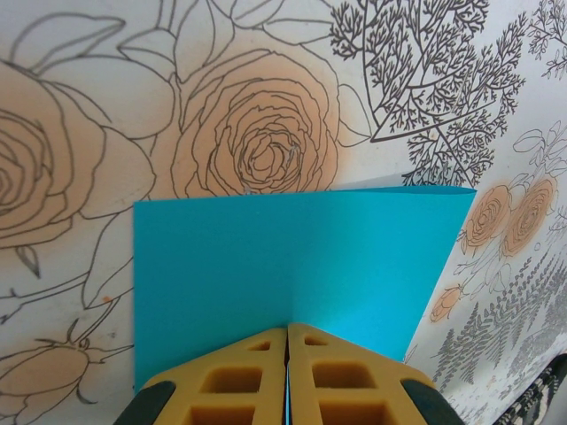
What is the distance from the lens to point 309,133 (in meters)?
0.070

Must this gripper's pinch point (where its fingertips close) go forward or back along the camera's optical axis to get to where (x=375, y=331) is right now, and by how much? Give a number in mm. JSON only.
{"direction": "forward", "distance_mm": 21}

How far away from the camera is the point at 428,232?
105 mm

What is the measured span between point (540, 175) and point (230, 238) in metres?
0.142

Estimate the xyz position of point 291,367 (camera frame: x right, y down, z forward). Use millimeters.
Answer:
(2, 30, 68)

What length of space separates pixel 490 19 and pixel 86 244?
0.104 m

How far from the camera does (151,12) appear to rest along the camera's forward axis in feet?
0.155

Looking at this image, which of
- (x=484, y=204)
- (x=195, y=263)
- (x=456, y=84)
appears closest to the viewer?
(x=195, y=263)

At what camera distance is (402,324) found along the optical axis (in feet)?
0.401

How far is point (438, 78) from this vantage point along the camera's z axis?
85 millimetres

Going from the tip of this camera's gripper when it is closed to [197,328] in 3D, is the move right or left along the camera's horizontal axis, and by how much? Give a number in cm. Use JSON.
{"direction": "left", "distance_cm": 2.0}

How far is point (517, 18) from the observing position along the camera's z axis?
0.301ft

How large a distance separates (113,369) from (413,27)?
0.307 feet

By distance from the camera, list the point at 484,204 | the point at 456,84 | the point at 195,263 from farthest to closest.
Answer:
the point at 484,204 > the point at 456,84 > the point at 195,263

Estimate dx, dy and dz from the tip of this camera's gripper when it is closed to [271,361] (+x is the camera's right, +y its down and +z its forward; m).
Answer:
(-0.004, -0.005, -0.023)

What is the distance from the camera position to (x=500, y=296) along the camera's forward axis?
0.182 meters

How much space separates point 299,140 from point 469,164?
6.8 cm

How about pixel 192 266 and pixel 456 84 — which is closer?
pixel 192 266

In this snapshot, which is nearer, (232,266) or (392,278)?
(232,266)

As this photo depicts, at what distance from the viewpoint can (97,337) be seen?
0.063 metres

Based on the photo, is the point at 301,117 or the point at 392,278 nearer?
the point at 301,117

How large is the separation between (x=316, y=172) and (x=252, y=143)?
1.8 cm

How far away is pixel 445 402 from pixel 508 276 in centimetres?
15.0

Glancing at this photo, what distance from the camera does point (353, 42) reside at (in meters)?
0.067

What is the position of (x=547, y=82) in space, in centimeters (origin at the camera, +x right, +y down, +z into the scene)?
(8.9, -4.3, 11.5)

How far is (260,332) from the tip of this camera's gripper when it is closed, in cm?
1.1

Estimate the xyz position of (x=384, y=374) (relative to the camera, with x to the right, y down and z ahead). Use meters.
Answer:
(0.020, 0.030, 0.065)
